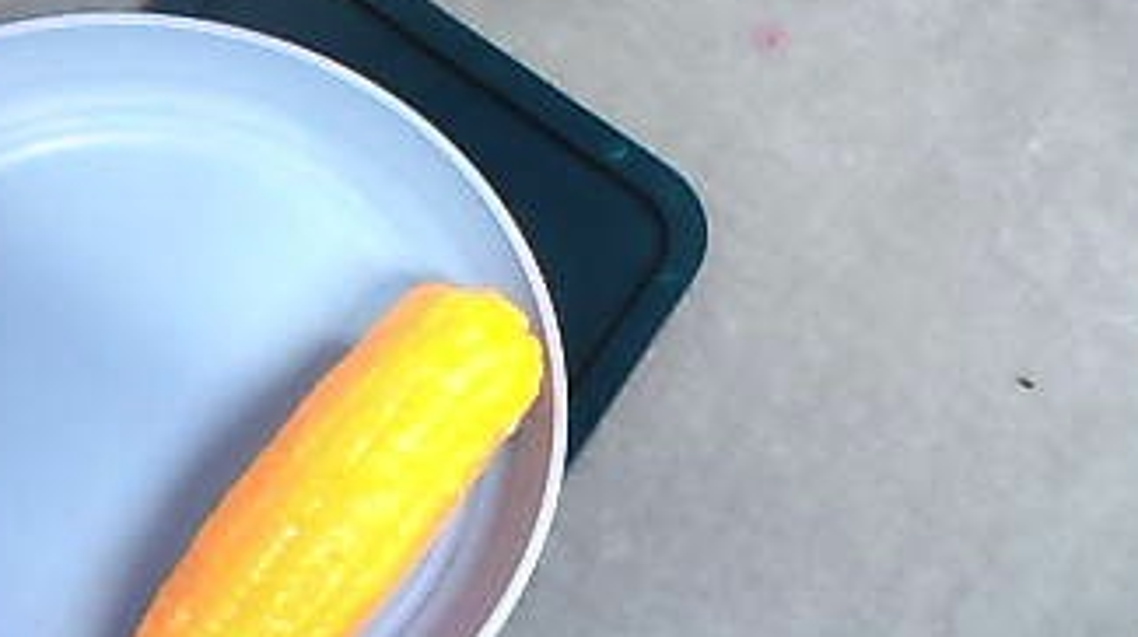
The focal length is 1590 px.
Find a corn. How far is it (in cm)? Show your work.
Location: (334, 512)
Edges: (238, 479), (384, 600)
Apparent size = √((384 − 238)² + (600 − 479)²) = 190 px
Physical size ≈ 4.4 cm
Depth = focal length × physical size ÷ apparent size = 1590 × 4.4 ÷ 190 = 36.8 cm
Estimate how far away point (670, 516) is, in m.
0.439
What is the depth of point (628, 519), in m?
0.435
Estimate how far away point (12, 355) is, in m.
0.399
